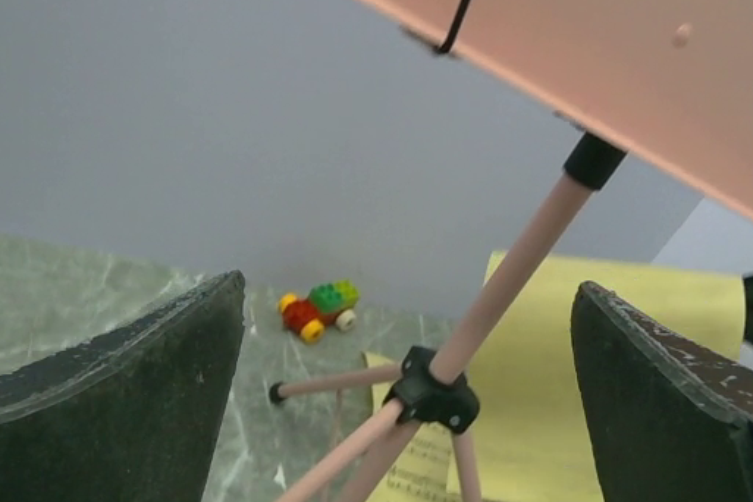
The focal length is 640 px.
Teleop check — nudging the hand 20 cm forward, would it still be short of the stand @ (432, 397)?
No.
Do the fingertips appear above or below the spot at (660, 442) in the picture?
Above.
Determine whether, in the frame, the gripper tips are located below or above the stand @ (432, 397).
Above.
